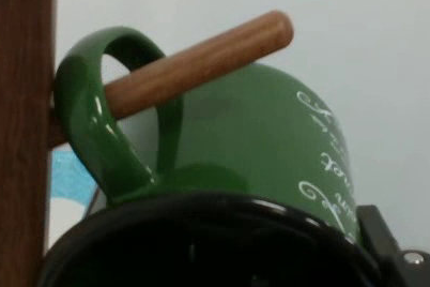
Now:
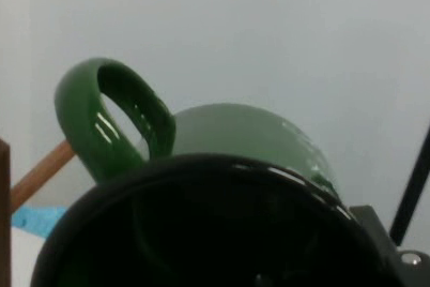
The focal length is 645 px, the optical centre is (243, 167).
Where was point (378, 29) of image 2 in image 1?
out of view
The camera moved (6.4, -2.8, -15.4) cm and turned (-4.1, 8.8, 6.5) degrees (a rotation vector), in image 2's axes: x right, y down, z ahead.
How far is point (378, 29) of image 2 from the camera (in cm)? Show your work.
Match in image 1: out of view, so can't triangulate
Estimated depth ≈ 81.3 cm
